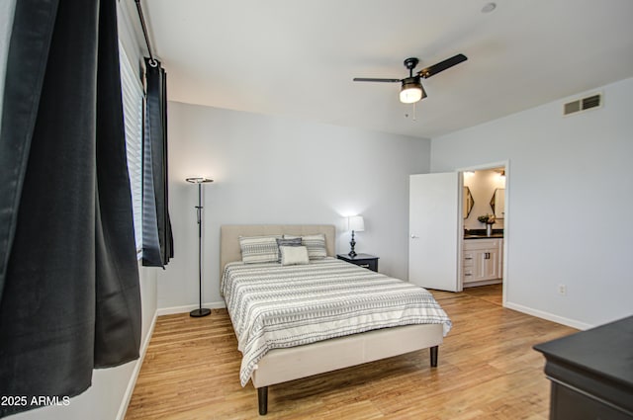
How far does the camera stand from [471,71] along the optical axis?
112 inches

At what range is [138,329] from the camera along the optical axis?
0.80 m

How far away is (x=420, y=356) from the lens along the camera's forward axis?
2674 millimetres

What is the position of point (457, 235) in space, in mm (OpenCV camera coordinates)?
(2341, 427, 4754)

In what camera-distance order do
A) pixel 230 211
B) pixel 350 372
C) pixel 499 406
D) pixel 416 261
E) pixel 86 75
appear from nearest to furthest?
pixel 86 75, pixel 499 406, pixel 350 372, pixel 230 211, pixel 416 261

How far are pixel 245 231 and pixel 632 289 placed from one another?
4391 millimetres

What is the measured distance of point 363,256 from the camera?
455cm

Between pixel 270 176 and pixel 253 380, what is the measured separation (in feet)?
9.40

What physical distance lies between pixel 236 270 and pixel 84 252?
285cm

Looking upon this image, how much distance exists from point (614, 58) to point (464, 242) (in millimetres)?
3207

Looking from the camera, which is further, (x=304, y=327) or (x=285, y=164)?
(x=285, y=164)

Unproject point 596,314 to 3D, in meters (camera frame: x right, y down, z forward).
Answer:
(3.13, 1.17, 3.19)

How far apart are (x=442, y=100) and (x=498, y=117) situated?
1.27m

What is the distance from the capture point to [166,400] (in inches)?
79.4

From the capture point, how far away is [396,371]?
7.94 feet

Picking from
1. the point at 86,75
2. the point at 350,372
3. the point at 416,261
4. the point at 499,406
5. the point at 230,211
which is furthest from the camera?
the point at 416,261

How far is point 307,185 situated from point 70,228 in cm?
396

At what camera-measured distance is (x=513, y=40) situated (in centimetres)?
233

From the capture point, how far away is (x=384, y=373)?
239 centimetres

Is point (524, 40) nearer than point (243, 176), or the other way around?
point (524, 40)

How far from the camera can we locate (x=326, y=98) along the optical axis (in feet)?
11.6

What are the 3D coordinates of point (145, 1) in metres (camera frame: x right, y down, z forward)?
(-1.17, -1.43, 1.96)

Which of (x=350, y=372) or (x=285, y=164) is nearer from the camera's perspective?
(x=350, y=372)
